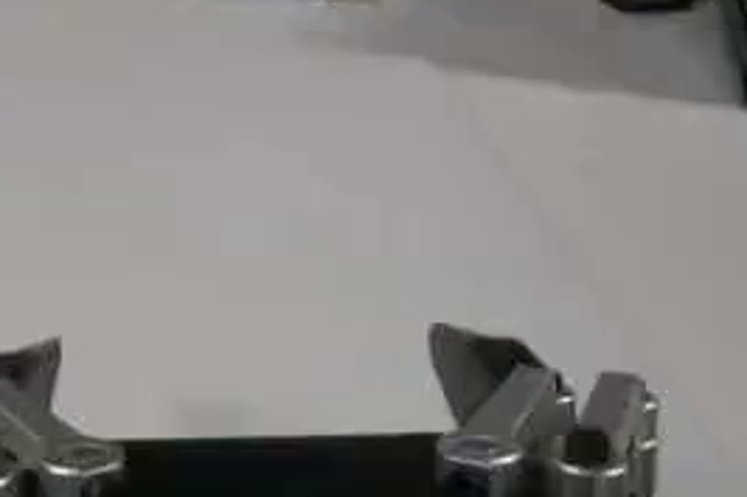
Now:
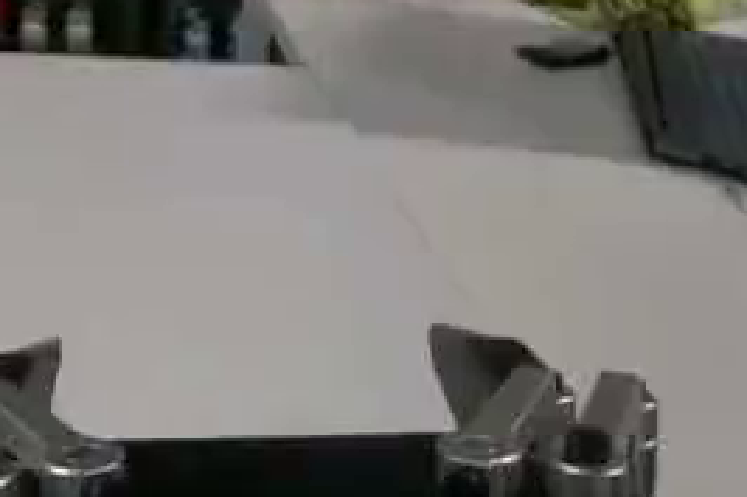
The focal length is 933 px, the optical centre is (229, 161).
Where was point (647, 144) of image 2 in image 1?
[744, 90]
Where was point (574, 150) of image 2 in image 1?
[664, 93]
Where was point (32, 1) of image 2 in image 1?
out of view
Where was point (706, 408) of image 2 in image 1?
out of view
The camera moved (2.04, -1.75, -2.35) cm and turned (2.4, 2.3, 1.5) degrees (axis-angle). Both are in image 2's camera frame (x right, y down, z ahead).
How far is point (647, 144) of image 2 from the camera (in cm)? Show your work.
Same point in image 1: (744, 90)
Lens distortion: small
With the camera's turn undone = (744, 90) rotated by (-2.4, -2.3, -1.5) degrees = (693, 118)
Disparity in x = 693 - 647 = 46 px
Pixels from centre = 693 - 229 = 464 px
Depth = (focal length · move right - pixels from centre · move ahead) / disparity = (933 · 2.04 - 464 · (-2.35)) / 46 = (1903.32 - (-1090.4)) / 46 = 2993.72 / 46 = 65.1 cm
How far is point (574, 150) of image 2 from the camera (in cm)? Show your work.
Same point in image 1: (664, 93)
Lens distortion: small
With the camera's turn undone = (664, 93) rotated by (-2.4, -2.3, -1.5) degrees = (617, 122)
Disparity in x = 617 - 574 = 43 px
Pixels from centre = 617 - 229 = 388 px
Depth = (focal length · move right - pixels from centre · move ahead) / disparity = (933 · 2.04 - 388 · (-2.35)) / 43 = (1903.32 - (-911.8)) / 43 = 2815.12 / 43 = 65.5 cm
